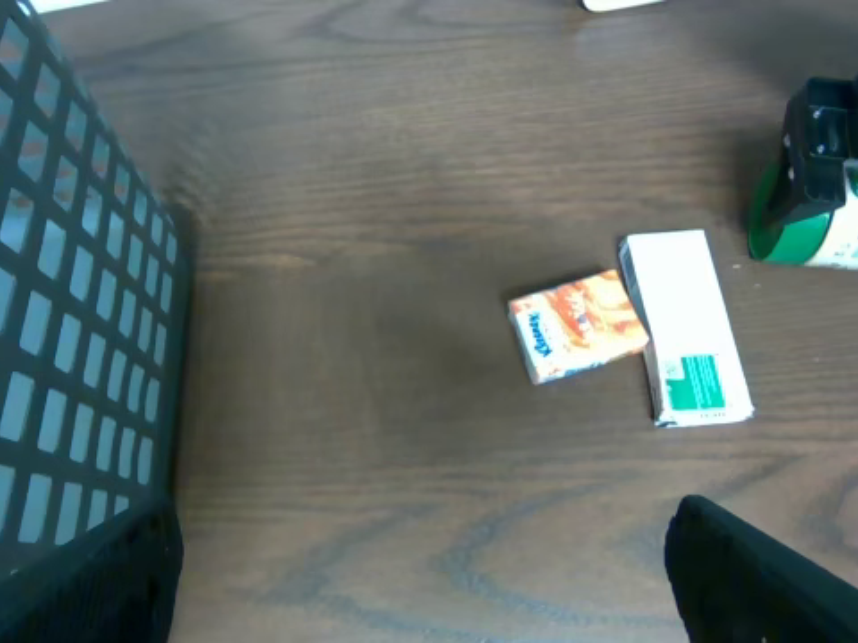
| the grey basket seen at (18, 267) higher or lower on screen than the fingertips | higher |
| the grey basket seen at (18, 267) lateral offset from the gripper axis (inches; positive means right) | -6.5 |
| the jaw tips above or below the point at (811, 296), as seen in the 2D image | below |
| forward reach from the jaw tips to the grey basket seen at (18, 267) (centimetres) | 15.2 |
